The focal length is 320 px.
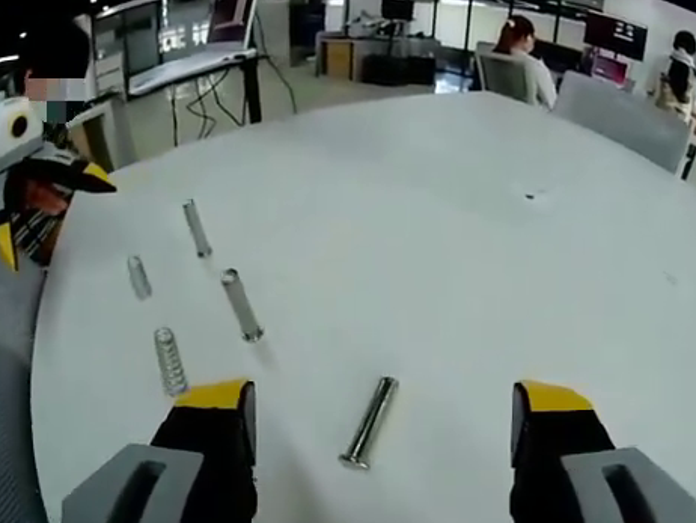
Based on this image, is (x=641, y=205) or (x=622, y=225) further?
(x=641, y=205)

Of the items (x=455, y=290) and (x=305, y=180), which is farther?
(x=305, y=180)

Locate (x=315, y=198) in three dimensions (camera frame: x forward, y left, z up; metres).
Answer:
(0.363, 0.038, 0.073)

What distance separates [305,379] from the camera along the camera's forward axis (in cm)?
19.3

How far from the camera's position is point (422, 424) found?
167mm

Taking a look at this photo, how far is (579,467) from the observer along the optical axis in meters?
0.050

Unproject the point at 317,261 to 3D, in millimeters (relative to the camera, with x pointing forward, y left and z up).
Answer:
(279, 27, 0)

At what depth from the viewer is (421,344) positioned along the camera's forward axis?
210mm

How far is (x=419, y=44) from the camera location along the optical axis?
3.920 meters

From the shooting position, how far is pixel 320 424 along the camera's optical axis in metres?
0.170

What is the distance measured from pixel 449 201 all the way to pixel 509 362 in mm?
215

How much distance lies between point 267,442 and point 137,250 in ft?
0.843

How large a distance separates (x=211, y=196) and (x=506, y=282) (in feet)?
1.154

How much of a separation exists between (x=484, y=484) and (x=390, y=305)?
0.146 meters

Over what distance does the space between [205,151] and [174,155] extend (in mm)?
69

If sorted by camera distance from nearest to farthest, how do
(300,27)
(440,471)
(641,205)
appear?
(440,471) → (641,205) → (300,27)

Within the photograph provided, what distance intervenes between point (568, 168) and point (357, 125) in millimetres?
405

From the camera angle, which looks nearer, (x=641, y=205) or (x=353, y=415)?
(x=353, y=415)

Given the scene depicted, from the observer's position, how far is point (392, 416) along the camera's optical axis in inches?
6.76

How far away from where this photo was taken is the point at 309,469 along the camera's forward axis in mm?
148

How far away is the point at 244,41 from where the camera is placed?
19.47 inches

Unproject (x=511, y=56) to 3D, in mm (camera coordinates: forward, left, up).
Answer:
(1310, -873, 1117)

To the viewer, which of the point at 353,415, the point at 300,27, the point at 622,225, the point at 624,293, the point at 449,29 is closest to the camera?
the point at 353,415
